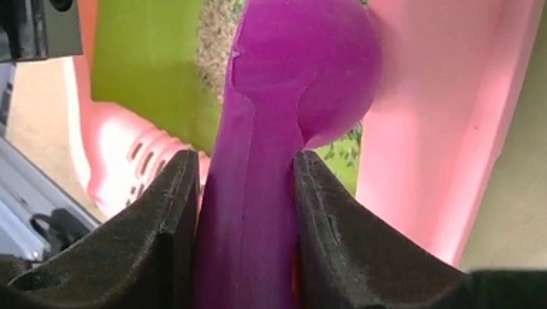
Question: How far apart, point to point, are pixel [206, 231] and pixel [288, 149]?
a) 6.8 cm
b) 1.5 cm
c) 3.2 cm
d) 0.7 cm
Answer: c

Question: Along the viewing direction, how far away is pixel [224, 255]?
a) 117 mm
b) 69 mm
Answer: a

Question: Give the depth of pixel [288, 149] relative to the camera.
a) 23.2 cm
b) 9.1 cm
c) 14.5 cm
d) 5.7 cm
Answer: c

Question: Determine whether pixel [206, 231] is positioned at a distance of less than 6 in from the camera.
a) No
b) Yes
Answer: b

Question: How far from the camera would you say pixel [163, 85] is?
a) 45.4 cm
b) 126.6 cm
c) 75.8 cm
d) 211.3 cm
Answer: a

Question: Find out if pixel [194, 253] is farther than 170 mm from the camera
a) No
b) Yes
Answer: a

